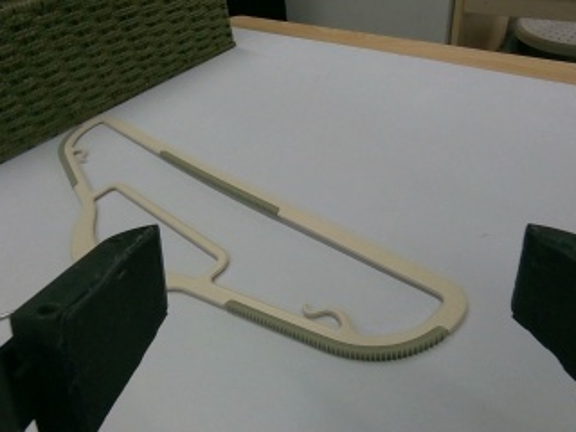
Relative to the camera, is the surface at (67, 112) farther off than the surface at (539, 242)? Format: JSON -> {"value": true}
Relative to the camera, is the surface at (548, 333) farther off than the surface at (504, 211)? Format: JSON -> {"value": false}
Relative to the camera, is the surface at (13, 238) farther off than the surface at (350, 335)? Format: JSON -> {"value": true}
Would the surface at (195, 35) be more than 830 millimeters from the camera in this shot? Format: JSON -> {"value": false}
